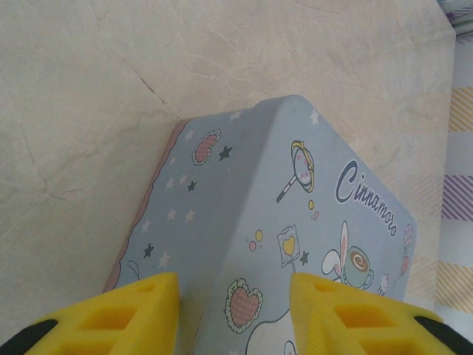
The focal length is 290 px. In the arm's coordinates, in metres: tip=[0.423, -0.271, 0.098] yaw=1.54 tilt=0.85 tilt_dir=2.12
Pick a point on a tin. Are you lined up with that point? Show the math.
Tin: pixel (295, 192)
Spot straight below the gripper: (234, 288)
Offset right in the picture ~ 0.031 m
Offset up in the picture ~ 0.030 m
Picture right, in the arm's axes = (cos(yaw), sin(yaw)) = (cos(1.54), sin(1.54)) = (0.031, 1.000)
Picture up, in the arm's axes = (-sin(yaw), cos(yaw)) = (-1.000, 0.031)
Move = offset right * picture right + offset up * picture up = 0.031 * (0.031, 1.000) + 0.030 * (-1.000, 0.031) = (-0.029, 0.032) m
New position = tip + move = (0.423, -0.271) + (-0.029, 0.032) = (0.394, -0.239) m
Distance to move = sqrt((-0.029)**2 + 0.032**2) = 0.043 m
Lined up (within 0.02 m)? 0.043 >= 0.02, so no
